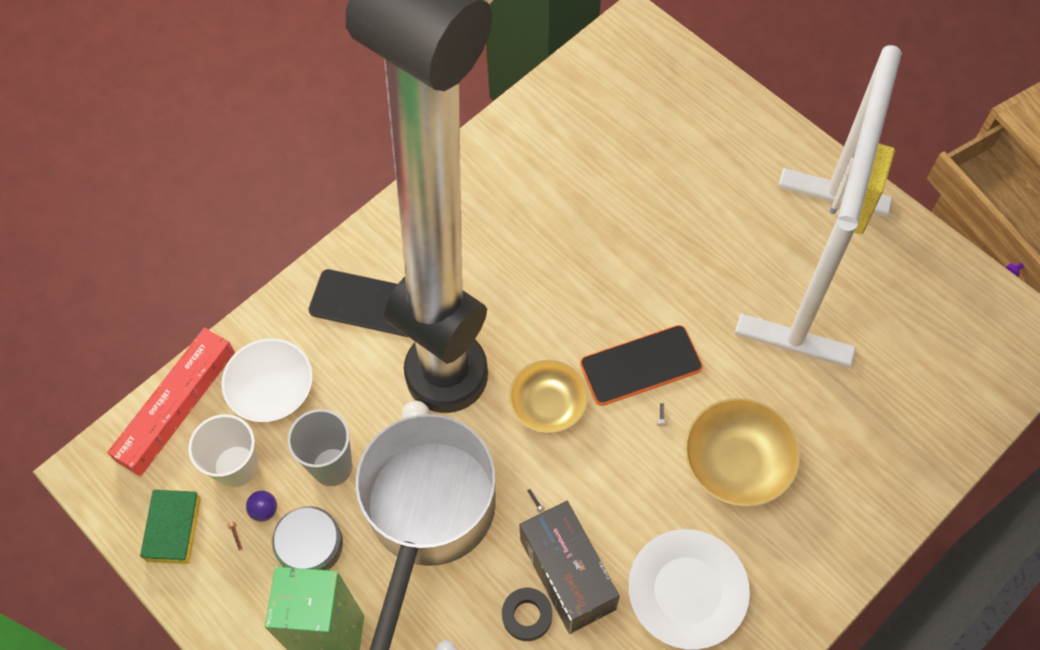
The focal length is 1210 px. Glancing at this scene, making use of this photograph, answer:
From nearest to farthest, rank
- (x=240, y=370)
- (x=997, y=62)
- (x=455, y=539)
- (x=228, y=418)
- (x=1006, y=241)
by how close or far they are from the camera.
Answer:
1. (x=455, y=539)
2. (x=228, y=418)
3. (x=240, y=370)
4. (x=1006, y=241)
5. (x=997, y=62)

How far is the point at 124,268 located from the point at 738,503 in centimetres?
170.4

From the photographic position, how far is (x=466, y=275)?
1.700 m

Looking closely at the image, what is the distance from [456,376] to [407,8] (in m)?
0.664

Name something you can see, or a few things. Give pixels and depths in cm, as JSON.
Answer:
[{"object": "bolt", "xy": [235, 534], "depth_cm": 153.4}, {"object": "pot", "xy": [424, 500], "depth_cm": 155.3}]

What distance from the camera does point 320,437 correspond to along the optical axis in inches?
61.11

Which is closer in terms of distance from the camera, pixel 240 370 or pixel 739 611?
pixel 739 611

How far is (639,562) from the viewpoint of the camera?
1502mm

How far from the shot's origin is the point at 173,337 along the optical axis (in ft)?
8.627

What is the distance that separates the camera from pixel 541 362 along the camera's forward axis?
160.8cm

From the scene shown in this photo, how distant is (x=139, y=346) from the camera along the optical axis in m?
2.621

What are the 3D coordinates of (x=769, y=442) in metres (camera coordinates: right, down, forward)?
(0.325, 0.153, 1.574)

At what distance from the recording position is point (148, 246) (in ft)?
8.958

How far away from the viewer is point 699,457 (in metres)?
1.564

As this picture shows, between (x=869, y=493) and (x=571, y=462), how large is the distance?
1.262 feet

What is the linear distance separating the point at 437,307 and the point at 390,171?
1.473m

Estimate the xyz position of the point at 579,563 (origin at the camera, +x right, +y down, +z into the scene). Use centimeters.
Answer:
(7.1, 28.5, 144.0)

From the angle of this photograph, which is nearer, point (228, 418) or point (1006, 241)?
point (228, 418)
